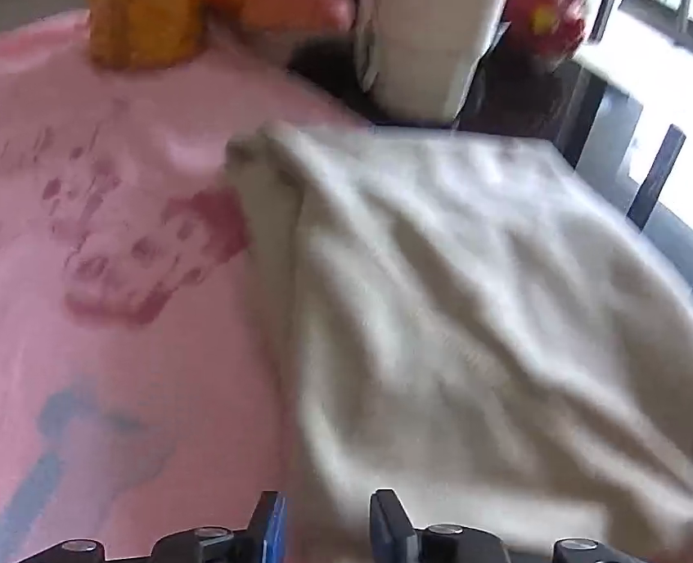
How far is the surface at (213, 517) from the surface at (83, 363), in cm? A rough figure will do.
8 centimetres

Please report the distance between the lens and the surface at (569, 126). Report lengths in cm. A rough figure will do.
41 centimetres

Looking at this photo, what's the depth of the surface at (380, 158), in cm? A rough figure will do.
28 centimetres

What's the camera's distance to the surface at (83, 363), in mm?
207 millimetres

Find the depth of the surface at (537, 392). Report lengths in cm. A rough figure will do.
18 centimetres

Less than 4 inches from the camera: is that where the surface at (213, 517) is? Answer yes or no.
No

